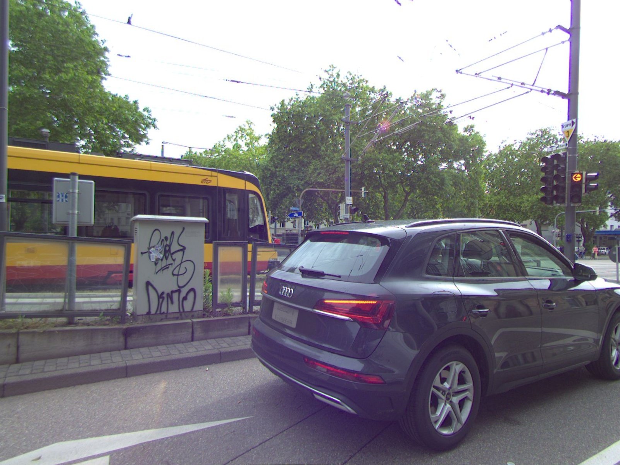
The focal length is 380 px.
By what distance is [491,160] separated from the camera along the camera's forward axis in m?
80.3

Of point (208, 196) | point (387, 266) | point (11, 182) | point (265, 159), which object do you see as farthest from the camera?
point (265, 159)

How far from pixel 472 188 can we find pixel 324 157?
1738 centimetres

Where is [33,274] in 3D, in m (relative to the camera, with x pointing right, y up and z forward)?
(-6.37, -0.94, 8.51)

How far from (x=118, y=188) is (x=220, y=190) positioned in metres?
2.73

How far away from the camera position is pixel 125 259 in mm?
4420

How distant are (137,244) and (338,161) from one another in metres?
35.9

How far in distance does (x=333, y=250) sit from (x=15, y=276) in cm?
811

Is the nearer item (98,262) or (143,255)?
(143,255)

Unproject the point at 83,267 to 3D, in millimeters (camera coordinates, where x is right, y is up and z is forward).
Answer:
(-5527, -832, 9051)

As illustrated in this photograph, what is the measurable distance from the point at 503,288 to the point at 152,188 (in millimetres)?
9108

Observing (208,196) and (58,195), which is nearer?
(58,195)

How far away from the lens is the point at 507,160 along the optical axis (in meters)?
72.3

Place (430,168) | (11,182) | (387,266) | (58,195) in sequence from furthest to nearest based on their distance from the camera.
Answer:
1. (430,168)
2. (11,182)
3. (58,195)
4. (387,266)

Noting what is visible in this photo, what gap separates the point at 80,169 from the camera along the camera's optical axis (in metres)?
9.06

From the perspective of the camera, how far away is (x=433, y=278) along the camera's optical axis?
2910 millimetres

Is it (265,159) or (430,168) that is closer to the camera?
(430,168)

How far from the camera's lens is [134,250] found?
14.4 feet

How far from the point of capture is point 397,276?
2.69 metres

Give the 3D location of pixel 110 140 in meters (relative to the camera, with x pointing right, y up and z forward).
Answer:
(-17.70, 7.87, 33.11)

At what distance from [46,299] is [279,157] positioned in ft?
150

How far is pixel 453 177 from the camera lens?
136ft

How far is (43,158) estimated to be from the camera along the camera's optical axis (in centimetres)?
868
